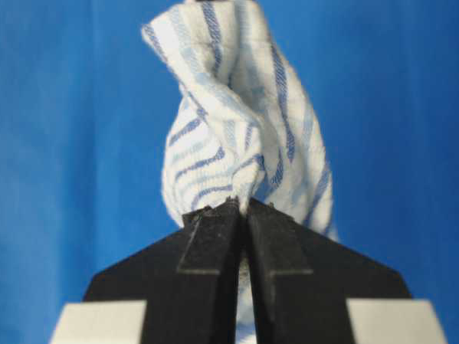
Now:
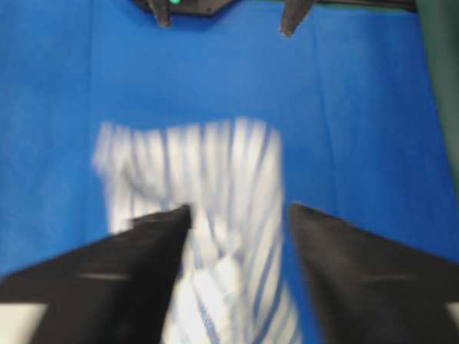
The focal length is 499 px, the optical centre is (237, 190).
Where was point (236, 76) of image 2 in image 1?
out of view
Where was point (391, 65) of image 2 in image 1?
out of view
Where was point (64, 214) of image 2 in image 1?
[65, 115]
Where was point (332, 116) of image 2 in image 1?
out of view
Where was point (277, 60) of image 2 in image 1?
out of view
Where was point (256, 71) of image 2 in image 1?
out of view
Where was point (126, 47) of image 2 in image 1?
out of view
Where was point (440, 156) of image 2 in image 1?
out of view
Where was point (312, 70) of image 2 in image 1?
out of view
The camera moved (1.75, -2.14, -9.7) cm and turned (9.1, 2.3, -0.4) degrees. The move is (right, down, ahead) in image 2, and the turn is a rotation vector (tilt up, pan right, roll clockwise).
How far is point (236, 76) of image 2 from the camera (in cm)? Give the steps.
Same point in image 1: out of view, so can't triangulate
Depth by eye: about 55.8 cm
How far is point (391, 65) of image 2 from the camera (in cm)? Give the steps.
Same point in image 1: out of view, so can't triangulate
Depth by eye: about 59.4 cm
